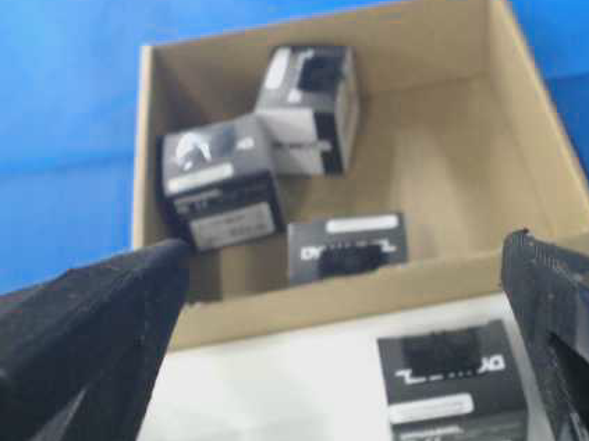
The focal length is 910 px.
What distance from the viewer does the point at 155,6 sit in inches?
27.36

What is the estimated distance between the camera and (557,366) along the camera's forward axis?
0.133 m

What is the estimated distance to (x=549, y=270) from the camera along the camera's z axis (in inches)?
5.09

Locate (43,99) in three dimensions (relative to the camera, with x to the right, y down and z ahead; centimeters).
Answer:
(-17.4, -8.4, 64.1)

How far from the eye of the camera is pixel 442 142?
1.850 feet

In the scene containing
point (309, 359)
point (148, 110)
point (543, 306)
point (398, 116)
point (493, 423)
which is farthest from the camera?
point (398, 116)

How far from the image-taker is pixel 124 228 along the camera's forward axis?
0.547 meters

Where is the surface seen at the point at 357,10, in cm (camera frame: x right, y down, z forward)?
(3.8, -12.7, 54.7)

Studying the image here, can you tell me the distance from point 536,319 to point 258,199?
0.362 meters

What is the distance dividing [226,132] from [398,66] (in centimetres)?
13.9

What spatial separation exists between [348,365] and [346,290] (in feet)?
0.123

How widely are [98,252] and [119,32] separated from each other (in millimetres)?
212

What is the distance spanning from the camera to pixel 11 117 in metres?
0.632

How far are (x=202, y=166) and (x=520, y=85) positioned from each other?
0.184 meters

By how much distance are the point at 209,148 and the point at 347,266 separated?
0.120 meters

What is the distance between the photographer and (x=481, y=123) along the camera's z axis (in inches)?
22.47

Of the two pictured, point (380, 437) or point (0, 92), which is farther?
point (0, 92)

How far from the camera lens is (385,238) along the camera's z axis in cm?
43.8

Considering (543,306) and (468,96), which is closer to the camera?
(543,306)

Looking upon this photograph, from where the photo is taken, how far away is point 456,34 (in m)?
0.568

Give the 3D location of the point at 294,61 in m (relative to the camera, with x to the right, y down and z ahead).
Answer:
(0.000, -0.095, 0.546)

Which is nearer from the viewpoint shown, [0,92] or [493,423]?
[493,423]

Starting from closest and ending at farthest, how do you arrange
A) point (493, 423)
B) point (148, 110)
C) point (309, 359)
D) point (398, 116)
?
1. point (493, 423)
2. point (309, 359)
3. point (148, 110)
4. point (398, 116)
